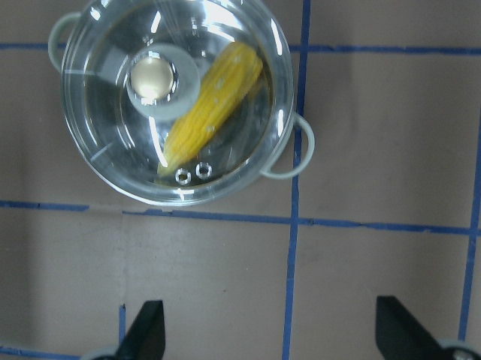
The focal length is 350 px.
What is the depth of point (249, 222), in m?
0.49
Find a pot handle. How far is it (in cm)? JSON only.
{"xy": [71, 18], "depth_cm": 37.5}
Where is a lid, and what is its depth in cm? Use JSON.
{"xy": [177, 95], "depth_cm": 30.5}
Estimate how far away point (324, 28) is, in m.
0.46
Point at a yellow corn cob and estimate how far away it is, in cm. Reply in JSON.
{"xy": [234, 71], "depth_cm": 38.9}
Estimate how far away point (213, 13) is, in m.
0.39
